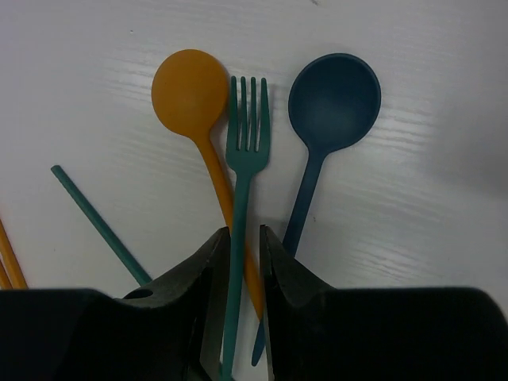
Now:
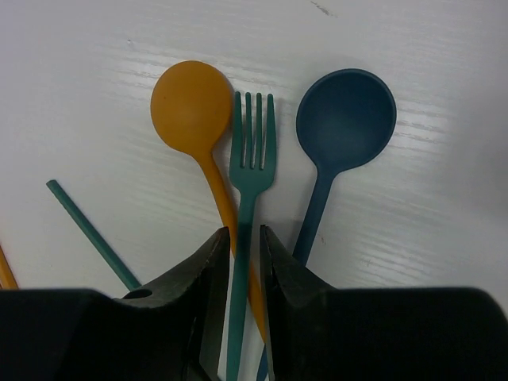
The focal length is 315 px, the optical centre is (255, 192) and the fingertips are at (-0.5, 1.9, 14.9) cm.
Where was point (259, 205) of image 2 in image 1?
[254, 186]
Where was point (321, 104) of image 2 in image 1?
[310, 87]
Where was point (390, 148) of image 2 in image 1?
[376, 129]
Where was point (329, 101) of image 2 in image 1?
[318, 84]
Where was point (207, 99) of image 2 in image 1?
[205, 84]
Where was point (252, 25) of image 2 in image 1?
[247, 15]
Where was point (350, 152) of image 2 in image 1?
[338, 134]
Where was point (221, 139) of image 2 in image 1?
[217, 122]
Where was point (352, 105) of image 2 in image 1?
[340, 88]
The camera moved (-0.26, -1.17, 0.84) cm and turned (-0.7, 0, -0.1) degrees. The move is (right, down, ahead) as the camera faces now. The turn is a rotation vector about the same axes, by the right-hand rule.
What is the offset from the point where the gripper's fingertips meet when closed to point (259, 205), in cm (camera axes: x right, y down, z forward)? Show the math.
In image 1: (254, 186)
Lens distortion: small
With the camera's turn undone = (254, 186) rotated by (0.7, 0, 0.1) degrees = (254, 182)
Disparity in y = 182 - 205 = -23 px
Pixels from centre = 182 - 192 = -10 px
Depth = (focal length × move down - pixels from centre × move ahead) / disparity = (315 × (-1.17) - (-10) × 0.84) / (-23) = (-368.55 - (-8.4)) / (-23) = -360.15 / (-23) = 15.7 cm
Right of the camera = (x - centre x) × depth / focal length = (259 - 255) × 15.7 / 315 = 0.2 cm
Down from the camera = (y - centre y) × depth / focal length = (205 - 192) × 15.7 / 315 = 0.6 cm
Offset = (right, down, depth) - fingertips = (0.2, 0.6, 15.7) - (-0.5, 1.9, 14.9) = (0.7, -1.3, 0.8) cm
If I closed now, would that point be between the fingertips? maybe
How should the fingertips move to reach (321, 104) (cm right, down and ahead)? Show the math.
In image 1: (310, 87)
Lens distortion: small
With the camera's turn undone = (310, 87) rotated by (0.7, 0, 0.1) degrees = (310, 83)
Disparity in y = 83 - 104 = -21 px
Pixels from centre = 83 - 192 = -109 px
Depth = (focal length × move down - pixels from centre × move ahead) / disparity = (315 × (-1.17) - (-109) × 0.84) / (-21) = (-368.55 - (-91.56)) / (-21) = -276.99 / (-21) = 13.2 cm
Right of the camera = (x - centre x) × depth / focal length = (321 - 255) × 13.2 / 315 = 2.8 cm
Down from the camera = (y - centre y) × depth / focal length = (104 - 192) × 13.2 / 315 = -3.7 cm
Offset = (right, down, depth) - fingertips = (2.8, -3.7, 13.2) - (-0.5, 1.9, 14.9) = (3.3, -5.6, -1.7) cm
If I closed now, would that point be between the fingertips? no
